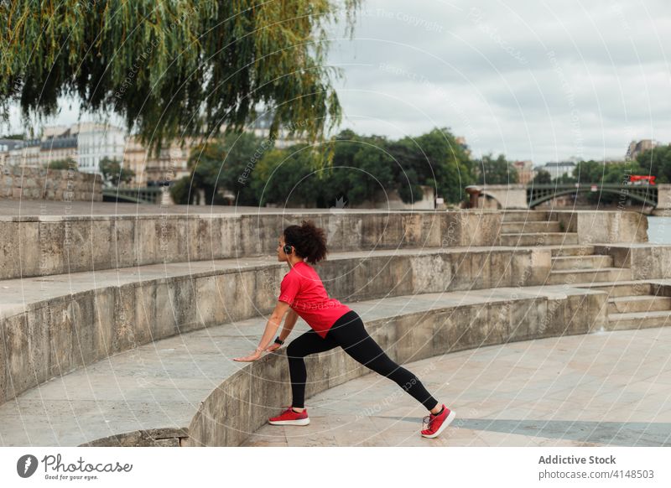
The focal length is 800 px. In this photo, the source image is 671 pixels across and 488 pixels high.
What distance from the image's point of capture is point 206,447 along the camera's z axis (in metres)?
4.89

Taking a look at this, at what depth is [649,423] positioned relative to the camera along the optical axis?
676cm

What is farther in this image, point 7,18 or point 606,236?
point 606,236

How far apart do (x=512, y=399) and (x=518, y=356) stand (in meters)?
2.58

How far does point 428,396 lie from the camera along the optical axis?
20.3 ft

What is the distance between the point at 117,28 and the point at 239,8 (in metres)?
2.92

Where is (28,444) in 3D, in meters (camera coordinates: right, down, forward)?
(-1.63, 1.06, 4.26)

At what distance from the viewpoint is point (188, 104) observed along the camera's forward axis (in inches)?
703

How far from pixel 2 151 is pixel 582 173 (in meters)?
62.9

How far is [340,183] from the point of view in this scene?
58.2m

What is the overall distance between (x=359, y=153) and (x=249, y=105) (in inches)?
1552

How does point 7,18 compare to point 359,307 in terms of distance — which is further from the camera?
point 7,18

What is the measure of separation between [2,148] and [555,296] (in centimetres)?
977

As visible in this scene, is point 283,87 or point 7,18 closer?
point 7,18

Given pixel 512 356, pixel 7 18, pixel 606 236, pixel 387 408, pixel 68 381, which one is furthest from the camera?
pixel 606 236

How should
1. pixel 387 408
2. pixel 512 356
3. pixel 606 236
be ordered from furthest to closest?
pixel 606 236 → pixel 512 356 → pixel 387 408

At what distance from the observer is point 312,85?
58.7ft

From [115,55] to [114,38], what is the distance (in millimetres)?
300

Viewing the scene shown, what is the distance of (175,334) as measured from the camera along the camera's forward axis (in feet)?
26.1

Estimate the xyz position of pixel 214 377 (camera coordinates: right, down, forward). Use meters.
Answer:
(-0.90, 0.99, 5.97)

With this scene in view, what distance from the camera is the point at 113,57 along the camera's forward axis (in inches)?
526

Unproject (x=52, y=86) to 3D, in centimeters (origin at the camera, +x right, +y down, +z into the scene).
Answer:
(-591, -329, 1678)

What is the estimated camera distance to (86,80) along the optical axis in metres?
17.2
